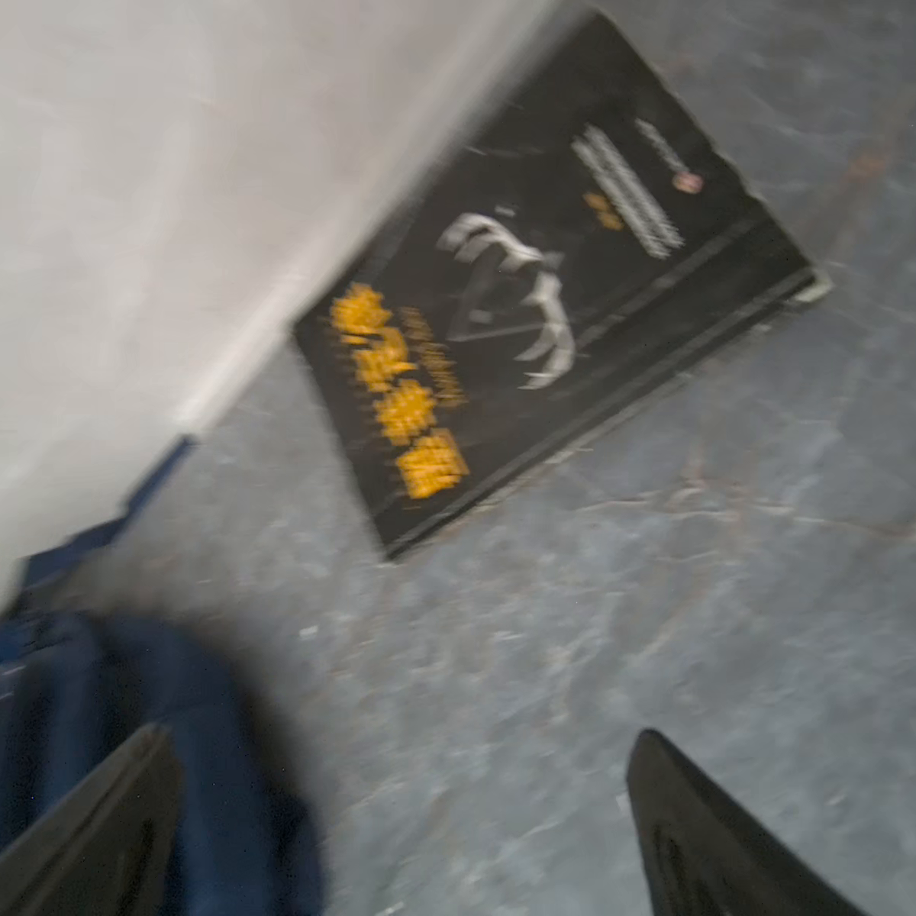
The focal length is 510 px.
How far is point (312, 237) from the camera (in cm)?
34.0
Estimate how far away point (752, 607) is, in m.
0.191
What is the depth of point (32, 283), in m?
0.277
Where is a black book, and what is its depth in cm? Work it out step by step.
Location: (588, 253)
Opposite edges: (449, 161), (607, 419)
Size in the image = √((607 − 449)² + (419 − 161)²) = 303 px
Physical size ≈ 14.3 cm
Depth = focal length × physical size ÷ size in the image = 510 × 14.3 ÷ 303 = 24.1 cm
